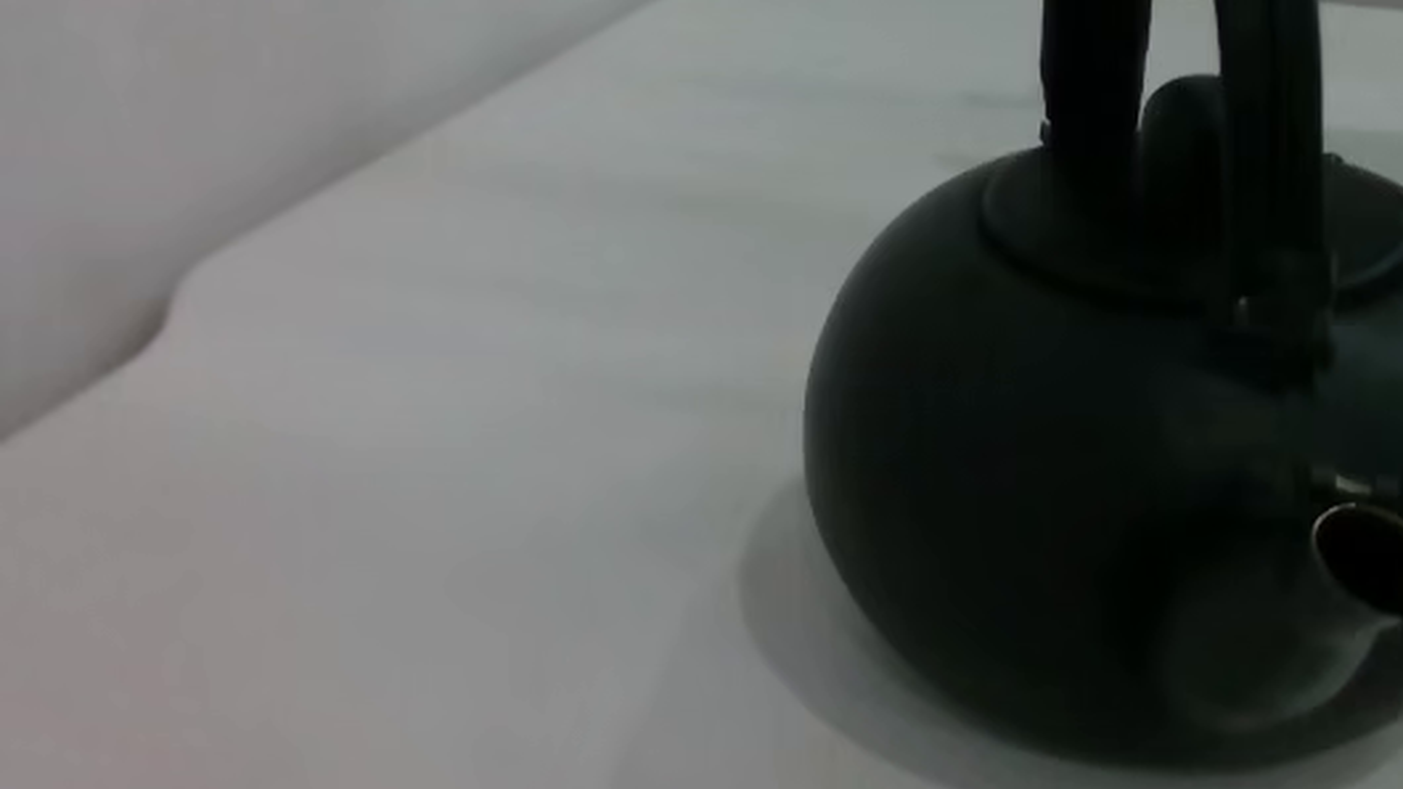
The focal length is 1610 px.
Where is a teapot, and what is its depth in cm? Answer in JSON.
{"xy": [1192, 483], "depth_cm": 23.4}
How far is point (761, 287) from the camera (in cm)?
45.8
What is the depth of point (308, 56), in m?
0.507
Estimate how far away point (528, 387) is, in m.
0.411
